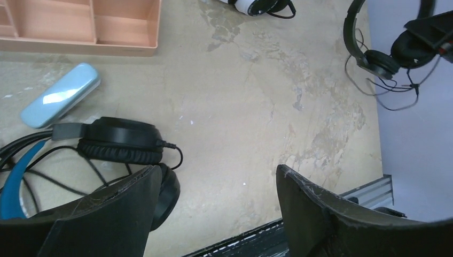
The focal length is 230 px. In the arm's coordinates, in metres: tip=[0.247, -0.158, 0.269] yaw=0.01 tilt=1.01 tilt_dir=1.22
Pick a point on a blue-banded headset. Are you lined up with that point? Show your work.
Blue-banded headset: pixel (118, 140)
Going straight down, the gripper lands at: (145, 157)
Offset right in the image: about -0.048 m
Offset up in the image: about 0.022 m
Image right, in the arm's axes = (cos(yaw), sin(yaw)) = (cos(0.01), sin(0.01)) = (1.000, 0.010)
Image up, in the arm's axes = (-sin(yaw), cos(yaw)) = (-0.010, 1.000)
Move = offset right * image right + offset up * image up = -0.048 * (1.000, 0.010) + 0.022 * (-0.010, 1.000) = (-0.048, 0.022) m
Target = tip + move = (0.247, -0.158) + (-0.048, 0.022) = (0.199, -0.136) m
Length of the move = sqrt((-0.048)^2 + 0.022^2) = 0.053 m
Lined up (within 0.02 m)? 0.053 >= 0.02, so no
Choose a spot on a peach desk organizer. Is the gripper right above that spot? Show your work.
Peach desk organizer: pixel (82, 27)
Going straight down, the gripper lands at: (145, 157)
Offset right in the image: about -0.095 m
Offset up in the image: about 0.179 m
Image right, in the arm's axes = (cos(yaw), sin(yaw)) = (cos(0.01), sin(0.01)) = (1.000, 0.010)
Image up, in the arm's axes = (-sin(yaw), cos(yaw)) = (-0.010, 1.000)
Move = offset right * image right + offset up * image up = -0.095 * (1.000, 0.010) + 0.179 * (-0.010, 1.000) = (-0.097, 0.178) m
Target = tip + move = (0.247, -0.158) + (-0.097, 0.178) = (0.150, 0.020) m
Length of the move = sqrt((-0.097)^2 + 0.178^2) = 0.203 m
Lined up (within 0.02 m)? 0.203 >= 0.02, so no
